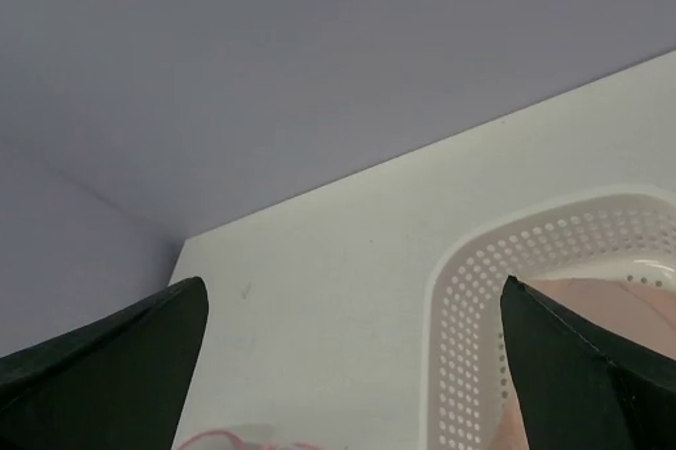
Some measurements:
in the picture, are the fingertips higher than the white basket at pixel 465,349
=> Yes
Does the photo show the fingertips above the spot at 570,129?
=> No
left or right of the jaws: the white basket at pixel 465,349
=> Right
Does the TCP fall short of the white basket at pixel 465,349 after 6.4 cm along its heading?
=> Yes
